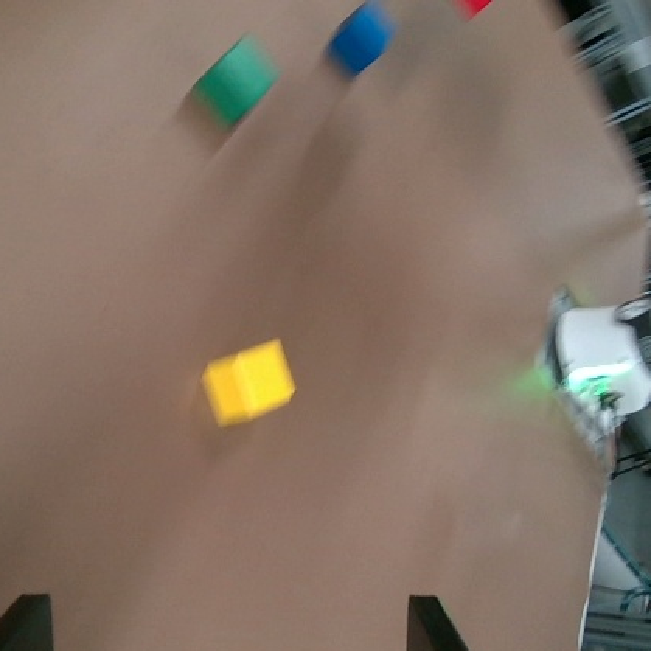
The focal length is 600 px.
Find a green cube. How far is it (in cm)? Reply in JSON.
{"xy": [240, 78], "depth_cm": 56.4}
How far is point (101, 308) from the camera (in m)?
0.48
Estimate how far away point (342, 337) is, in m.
0.65
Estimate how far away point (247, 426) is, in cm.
55.2
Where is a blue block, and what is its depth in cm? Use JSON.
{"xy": [364, 38], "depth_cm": 69.8}
